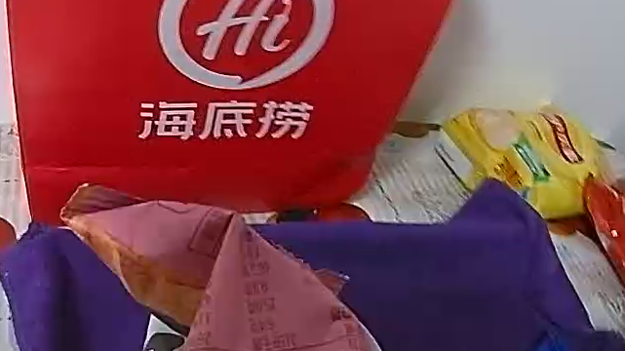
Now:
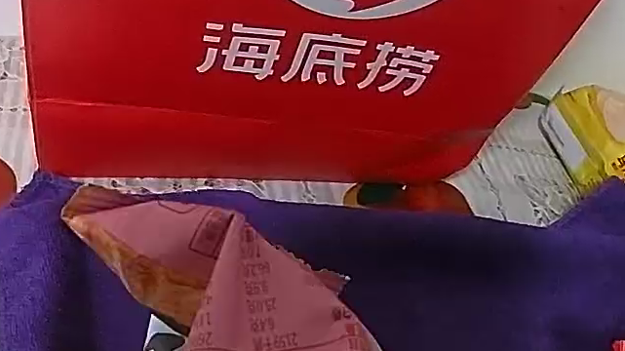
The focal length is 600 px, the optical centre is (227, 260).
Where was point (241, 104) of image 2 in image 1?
[174, 158]
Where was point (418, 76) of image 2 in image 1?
[300, 123]
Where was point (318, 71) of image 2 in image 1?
[225, 129]
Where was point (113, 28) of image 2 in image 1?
[79, 113]
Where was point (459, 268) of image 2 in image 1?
[355, 263]
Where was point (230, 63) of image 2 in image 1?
[162, 130]
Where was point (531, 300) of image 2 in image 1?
[422, 283]
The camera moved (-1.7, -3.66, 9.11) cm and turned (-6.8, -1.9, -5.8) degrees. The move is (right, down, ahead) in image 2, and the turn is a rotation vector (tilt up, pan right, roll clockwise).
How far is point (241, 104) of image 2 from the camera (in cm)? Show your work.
In image 1: (174, 158)
Lens distortion: small
Corrected for the turn = (174, 158) rotated by (6.8, 1.9, 5.8) degrees = (207, 79)
Shift in x = 207 − 241 = -34 px
Pixels from centre = 207 − 227 = -20 px
Depth = (focal length × move right − pixels from centre × move ahead) / shift = (600 × (-1.7) − (-20) × 9.11) / (-34) = (-1020 − (-182.2)) / (-34) = -837.8 / (-34) = 24.6 cm
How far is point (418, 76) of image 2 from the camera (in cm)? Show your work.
In image 1: (300, 123)
Lens distortion: too large to triangulate
Depth by eye ≈ 23.2 cm
